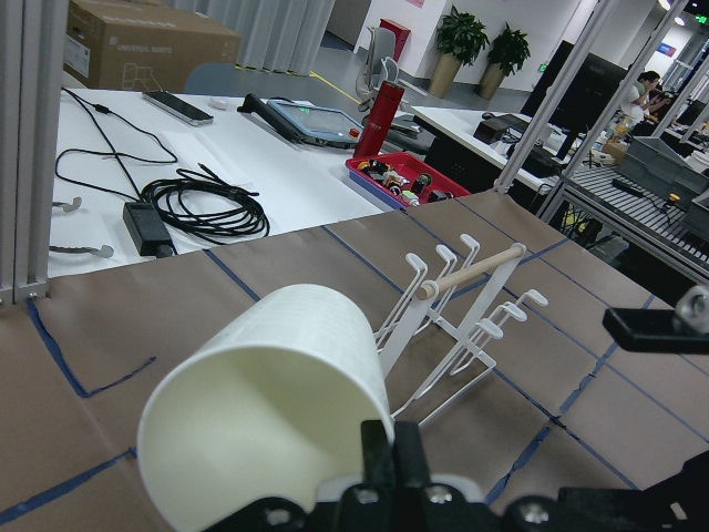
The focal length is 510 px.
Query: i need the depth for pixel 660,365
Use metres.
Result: 0.944 metres
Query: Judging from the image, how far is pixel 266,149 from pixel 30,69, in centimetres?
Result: 87.7 centimetres
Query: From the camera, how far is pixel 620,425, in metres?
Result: 0.750 metres
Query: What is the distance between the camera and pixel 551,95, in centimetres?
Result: 123.9 centimetres
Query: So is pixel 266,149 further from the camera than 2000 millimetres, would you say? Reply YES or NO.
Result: NO
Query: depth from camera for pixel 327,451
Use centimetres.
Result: 20.1 centimetres
